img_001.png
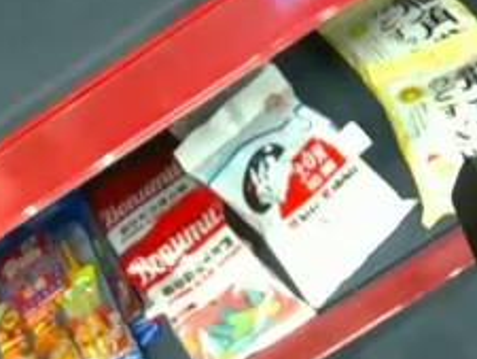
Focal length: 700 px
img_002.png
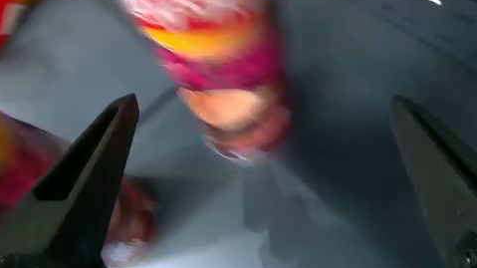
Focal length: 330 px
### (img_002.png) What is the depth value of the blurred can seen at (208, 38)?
12.4 centimeters.

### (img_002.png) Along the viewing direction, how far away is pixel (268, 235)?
About 21.4 centimeters.

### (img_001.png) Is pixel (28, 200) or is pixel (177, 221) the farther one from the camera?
Looks like pixel (177, 221).

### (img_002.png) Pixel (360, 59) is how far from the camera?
25.8 centimeters from the camera.

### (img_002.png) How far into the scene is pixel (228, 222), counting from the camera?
It's roughly 22.0 centimeters from the lens.

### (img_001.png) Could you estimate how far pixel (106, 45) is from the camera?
About 32.1 centimeters from the camera.

